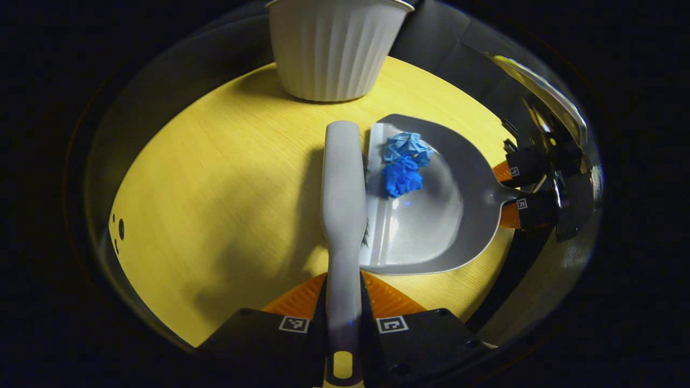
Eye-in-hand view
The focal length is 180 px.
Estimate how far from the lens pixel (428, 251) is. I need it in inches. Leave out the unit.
8
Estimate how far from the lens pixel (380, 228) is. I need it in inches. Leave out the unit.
8
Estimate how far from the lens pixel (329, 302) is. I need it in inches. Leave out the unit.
3
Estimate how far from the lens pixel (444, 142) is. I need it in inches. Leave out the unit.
9
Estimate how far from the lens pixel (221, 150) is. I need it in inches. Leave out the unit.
9
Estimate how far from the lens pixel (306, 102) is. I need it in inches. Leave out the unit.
10
